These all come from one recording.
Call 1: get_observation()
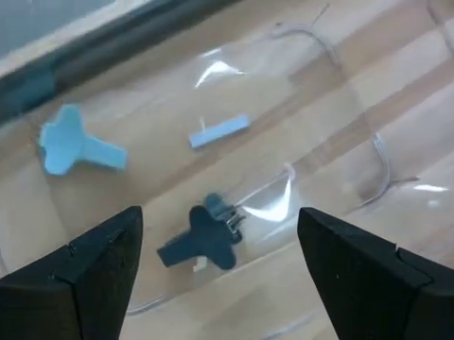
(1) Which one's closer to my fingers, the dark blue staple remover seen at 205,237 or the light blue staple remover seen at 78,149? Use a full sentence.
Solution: When the dark blue staple remover seen at 205,237 and the light blue staple remover seen at 78,149 are compared by distance to the fingertips, the closer is the dark blue staple remover.
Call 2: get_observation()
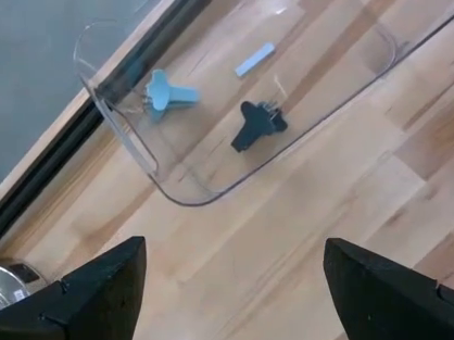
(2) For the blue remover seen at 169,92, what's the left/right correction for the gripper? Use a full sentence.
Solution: To be in line with the blue remover seen at 169,92, the fingertips should slide 4.3 centimeters to the left.
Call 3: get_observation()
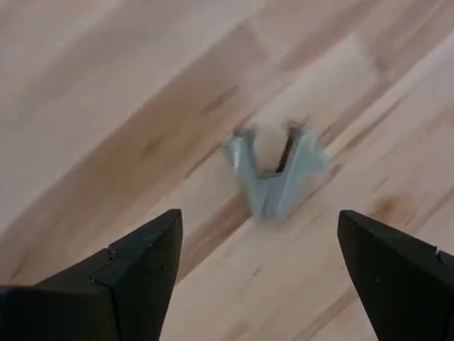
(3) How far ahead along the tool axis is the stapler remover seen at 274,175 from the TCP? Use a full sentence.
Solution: Moving straight along its axis, the tool tip reaches the level of the stapler remover seen at 274,175 after 6.5 centimeters.
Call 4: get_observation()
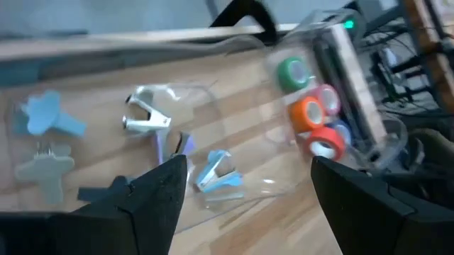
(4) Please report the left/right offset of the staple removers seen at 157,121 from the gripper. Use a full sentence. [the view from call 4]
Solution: Lining my fingers up with the staple removers seen at 157,121 takes a sideways move of 9.3 centimeters to the left.
